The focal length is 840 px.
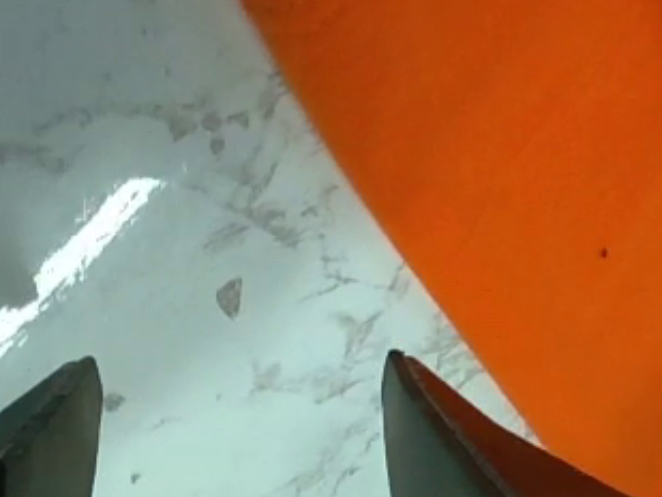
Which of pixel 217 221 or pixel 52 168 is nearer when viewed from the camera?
pixel 52 168

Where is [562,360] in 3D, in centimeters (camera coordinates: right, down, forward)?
(7.7, 3.8, 29.0)

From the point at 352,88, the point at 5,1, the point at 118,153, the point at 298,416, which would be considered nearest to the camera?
the point at 5,1

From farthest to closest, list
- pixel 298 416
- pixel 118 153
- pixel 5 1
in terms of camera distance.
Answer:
pixel 298 416 > pixel 118 153 > pixel 5 1

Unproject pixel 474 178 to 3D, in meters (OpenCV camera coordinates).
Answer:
(0.034, -0.017, 0.206)

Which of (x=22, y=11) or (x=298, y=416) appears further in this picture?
(x=298, y=416)

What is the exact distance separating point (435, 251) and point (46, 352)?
10.0 cm

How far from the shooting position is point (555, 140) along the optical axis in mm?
218

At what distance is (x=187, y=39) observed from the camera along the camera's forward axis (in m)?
0.142

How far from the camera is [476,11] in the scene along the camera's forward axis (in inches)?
6.90

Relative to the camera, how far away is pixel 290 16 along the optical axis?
0.145 metres

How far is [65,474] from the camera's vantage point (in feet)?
0.379

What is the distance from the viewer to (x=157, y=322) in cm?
17.2

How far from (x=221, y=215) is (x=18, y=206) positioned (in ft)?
0.140

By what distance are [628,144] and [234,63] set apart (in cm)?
13.4

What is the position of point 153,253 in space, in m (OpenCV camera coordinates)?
(-0.035, 0.001, 0.161)

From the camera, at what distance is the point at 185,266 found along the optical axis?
0.168 meters

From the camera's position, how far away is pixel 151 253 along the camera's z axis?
0.161 m

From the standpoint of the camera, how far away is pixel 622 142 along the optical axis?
0.780ft

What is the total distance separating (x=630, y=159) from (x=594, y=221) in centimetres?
2.0

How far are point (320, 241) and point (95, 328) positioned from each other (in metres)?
0.054

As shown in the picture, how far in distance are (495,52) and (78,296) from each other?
0.102m

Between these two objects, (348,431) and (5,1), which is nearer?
(5,1)
